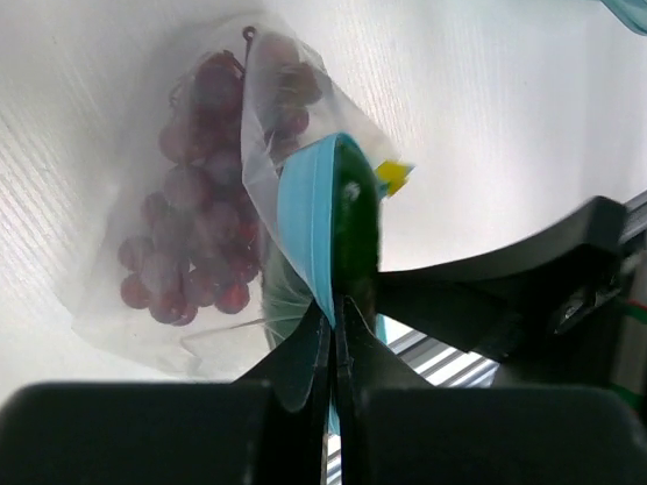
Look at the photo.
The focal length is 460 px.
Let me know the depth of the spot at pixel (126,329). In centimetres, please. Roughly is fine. The camera is 28 cm from the spot at pixel (126,329).
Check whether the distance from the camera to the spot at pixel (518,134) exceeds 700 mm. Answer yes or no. No.
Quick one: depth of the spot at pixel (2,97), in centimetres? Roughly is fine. It's 22 cm away.
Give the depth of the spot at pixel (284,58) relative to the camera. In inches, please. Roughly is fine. It's 10 in away.
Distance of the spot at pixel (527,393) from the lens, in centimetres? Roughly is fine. The camera is 3 cm from the spot at pixel (527,393).
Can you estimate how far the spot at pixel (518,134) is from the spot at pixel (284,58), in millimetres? Roughly 213 mm in a straight line.
